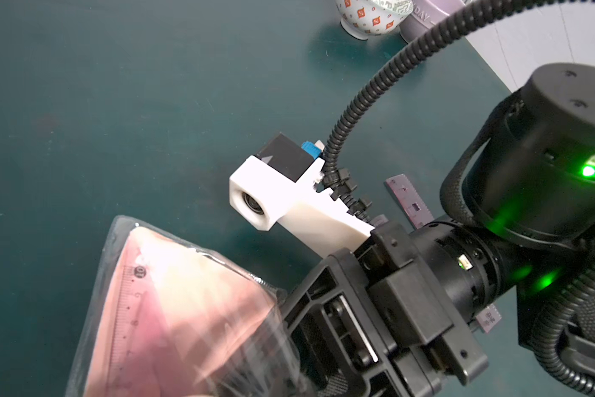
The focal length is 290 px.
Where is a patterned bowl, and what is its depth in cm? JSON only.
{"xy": [373, 11], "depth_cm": 36.6}
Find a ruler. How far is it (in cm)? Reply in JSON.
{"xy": [399, 185], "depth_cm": 29.8}
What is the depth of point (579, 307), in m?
0.119
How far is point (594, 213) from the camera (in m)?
0.106
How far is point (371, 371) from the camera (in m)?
0.112
